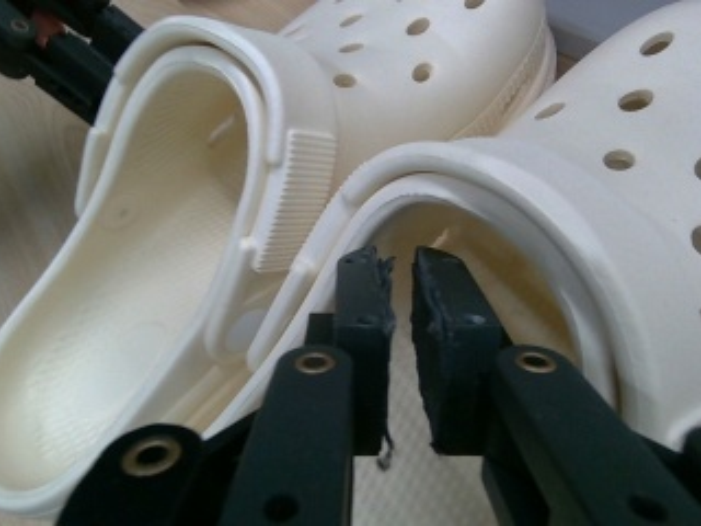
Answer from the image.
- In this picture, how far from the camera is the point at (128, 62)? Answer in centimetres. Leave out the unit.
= 15.1
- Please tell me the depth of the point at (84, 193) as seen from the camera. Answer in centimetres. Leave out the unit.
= 18.5
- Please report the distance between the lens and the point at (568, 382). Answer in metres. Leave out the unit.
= 0.065
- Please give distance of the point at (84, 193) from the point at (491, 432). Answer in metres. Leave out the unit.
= 0.175
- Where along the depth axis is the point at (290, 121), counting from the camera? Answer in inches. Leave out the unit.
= 4.6
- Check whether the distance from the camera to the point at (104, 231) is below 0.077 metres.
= No
